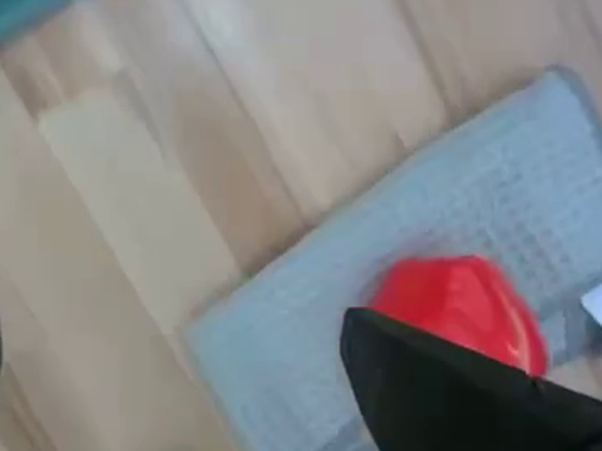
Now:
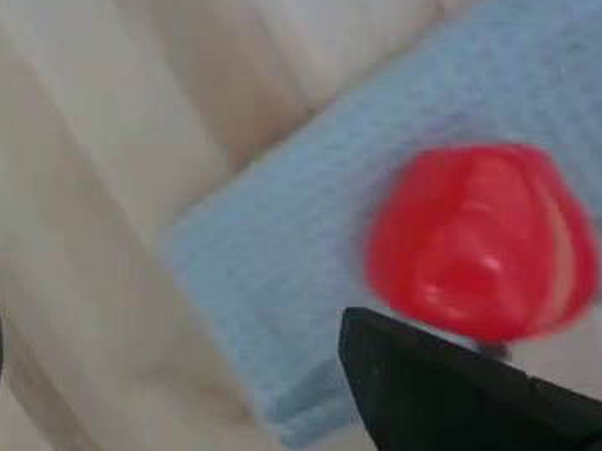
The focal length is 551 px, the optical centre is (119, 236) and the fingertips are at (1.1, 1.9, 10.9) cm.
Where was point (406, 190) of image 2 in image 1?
[390, 291]
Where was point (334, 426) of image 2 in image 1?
out of view
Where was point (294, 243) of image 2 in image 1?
[302, 335]
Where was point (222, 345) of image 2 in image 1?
[241, 427]
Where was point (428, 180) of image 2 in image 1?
[407, 283]
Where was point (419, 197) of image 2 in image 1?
[402, 296]
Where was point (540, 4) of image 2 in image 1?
[476, 151]
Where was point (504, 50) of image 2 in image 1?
[454, 183]
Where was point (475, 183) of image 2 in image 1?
[445, 285]
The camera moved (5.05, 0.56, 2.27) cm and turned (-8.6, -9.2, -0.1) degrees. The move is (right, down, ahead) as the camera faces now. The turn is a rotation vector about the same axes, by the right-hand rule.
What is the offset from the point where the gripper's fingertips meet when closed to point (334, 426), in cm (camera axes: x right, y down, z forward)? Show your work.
In image 1: out of view, so can't triangulate
Depth by eye ≈ 20.9 cm
Right of the camera = (x - centre x) × depth / focal length = (334 - 119) × 20.9 / 551 = 8.2 cm
Down from the camera = (y - centre y) × depth / focal length = (426 - 236) × 20.9 / 551 = 7.2 cm
Offset = (right, down, depth) - fingertips = (8.2, 7.2, 20.9) - (1.1, 1.9, 10.9) = (7.1, 5.3, 10.0) cm
Would closing now pinch that exact spot? no
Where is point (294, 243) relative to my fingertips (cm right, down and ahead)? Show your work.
In image 1: (302, 335)
Lens distortion: small
Corrected for the turn = (302, 335) rotated by (8.6, 9.2, 0.1) degrees = (403, 255)
Disparity in x = 403 - 294 = 109 px
Pixels from centre = 403 - 119 = 284 px
Depth = (focal length × move right - pixels from centre × move ahead) / disparity = (551 × 5.05 - 284 × 2.27) / 109 = (2782.55 - 644.68) / 109 = 2137.87 / 109 = 19.6 cm
Right of the camera = (x - centre x) × depth / focal length = (294 - 119) × 19.6 / 551 = 6.2 cm
Down from the camera = (y - centre y) × depth / focal length = (243 - 236) × 19.6 / 551 = 0.2 cm
Offset = (right, down, depth) - fingertips = (6.2, 0.2, 19.6) - (1.1, 1.9, 10.9) = (5.1, -1.7, 8.7) cm
Would closing now pinch that exact spot? no
